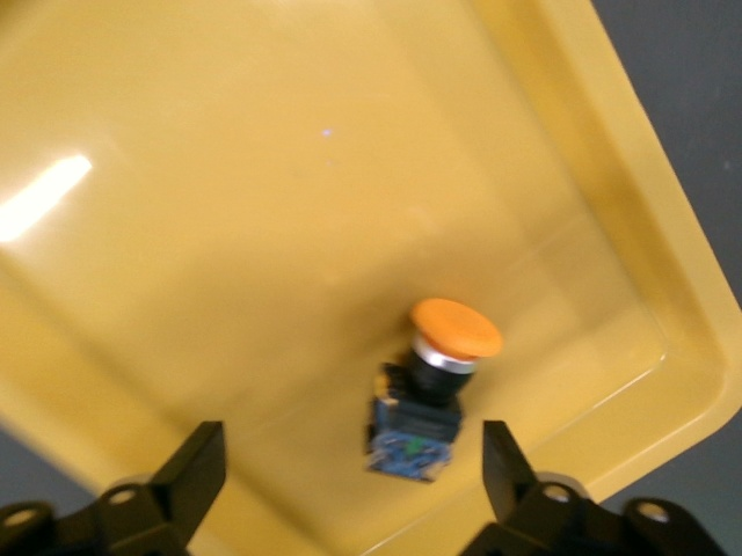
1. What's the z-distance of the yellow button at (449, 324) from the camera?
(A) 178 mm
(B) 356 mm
(A)
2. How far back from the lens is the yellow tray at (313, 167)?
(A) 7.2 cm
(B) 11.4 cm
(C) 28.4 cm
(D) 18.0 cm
(D)
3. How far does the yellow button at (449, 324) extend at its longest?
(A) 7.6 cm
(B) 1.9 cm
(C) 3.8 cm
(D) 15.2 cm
(C)
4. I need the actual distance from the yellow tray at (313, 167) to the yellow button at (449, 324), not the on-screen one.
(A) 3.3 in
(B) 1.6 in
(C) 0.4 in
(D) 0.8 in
(A)
